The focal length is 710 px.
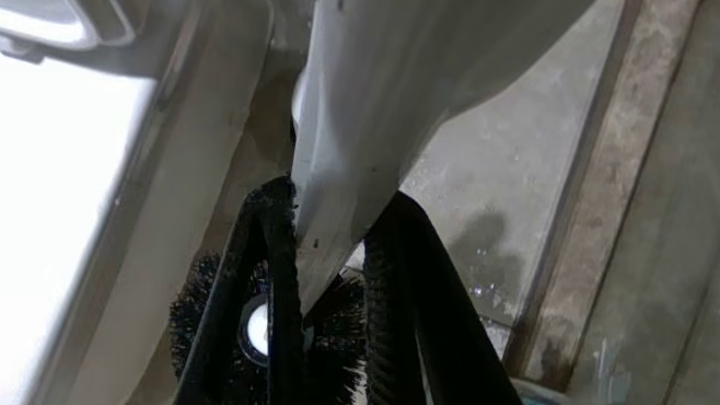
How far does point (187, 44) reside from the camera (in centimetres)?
26.9

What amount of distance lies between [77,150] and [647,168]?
53.3 cm

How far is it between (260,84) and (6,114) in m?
0.46

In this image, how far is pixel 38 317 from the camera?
25.3 centimetres

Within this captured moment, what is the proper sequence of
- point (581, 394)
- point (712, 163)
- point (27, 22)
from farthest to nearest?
point (712, 163), point (581, 394), point (27, 22)

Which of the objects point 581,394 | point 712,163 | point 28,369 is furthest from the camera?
point 712,163

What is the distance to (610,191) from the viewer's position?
2.068ft

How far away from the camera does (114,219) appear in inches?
10.29

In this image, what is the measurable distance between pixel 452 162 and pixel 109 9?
49.4cm

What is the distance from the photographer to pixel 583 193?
2.067 feet

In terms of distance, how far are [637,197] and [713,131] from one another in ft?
0.30

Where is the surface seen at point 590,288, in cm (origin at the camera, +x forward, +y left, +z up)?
(61.9, -19.0, -7.2)

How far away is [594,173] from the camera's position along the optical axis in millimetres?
632

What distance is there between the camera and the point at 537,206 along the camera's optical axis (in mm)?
672

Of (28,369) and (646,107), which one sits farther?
(646,107)

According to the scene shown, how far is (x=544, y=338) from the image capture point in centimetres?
61.3

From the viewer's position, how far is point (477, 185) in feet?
2.21

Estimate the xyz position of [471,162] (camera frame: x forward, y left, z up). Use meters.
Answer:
(0.677, -0.099, 0.037)

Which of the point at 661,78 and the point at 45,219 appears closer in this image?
the point at 45,219

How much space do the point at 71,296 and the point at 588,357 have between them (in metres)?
0.47

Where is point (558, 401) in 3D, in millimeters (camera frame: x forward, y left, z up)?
(501, -134, -137)

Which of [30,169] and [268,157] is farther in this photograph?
[268,157]

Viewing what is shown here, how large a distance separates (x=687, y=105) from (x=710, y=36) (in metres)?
0.07
